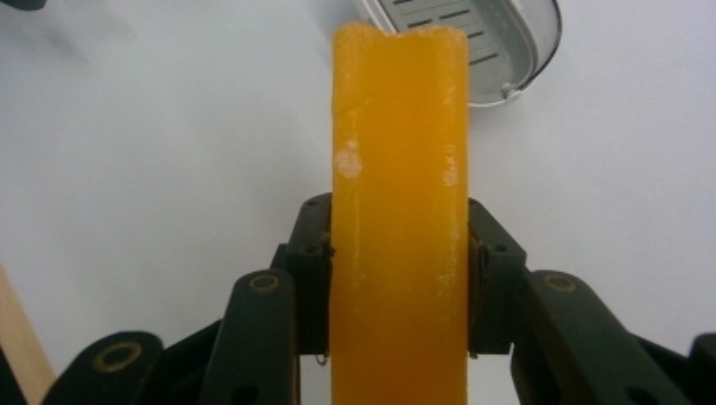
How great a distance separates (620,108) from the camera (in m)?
0.25

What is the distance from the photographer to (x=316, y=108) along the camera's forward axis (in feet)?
0.77

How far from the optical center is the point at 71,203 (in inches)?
8.58

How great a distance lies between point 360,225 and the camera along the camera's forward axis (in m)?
0.08

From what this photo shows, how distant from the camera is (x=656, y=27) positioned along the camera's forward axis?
0.26 m

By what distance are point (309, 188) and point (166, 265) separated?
96 millimetres

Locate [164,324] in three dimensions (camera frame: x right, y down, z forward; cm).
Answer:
(-11.1, 7.1, 21.1)

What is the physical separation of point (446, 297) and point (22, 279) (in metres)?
0.25

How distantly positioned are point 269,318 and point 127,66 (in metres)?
0.24

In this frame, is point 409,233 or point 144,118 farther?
point 144,118

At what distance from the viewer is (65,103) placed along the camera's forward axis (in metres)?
0.23

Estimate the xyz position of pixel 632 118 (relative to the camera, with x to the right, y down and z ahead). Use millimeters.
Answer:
(186, -56, 246)

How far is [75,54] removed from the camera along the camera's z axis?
0.23 m

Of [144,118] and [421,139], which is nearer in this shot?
[421,139]

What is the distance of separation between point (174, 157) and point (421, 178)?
0.635 feet

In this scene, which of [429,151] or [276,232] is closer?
[429,151]

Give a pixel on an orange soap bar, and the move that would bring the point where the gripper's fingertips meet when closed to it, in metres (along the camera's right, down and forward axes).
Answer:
[399,220], offset (0.000, -0.003, -0.032)

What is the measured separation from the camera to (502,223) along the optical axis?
0.23 meters
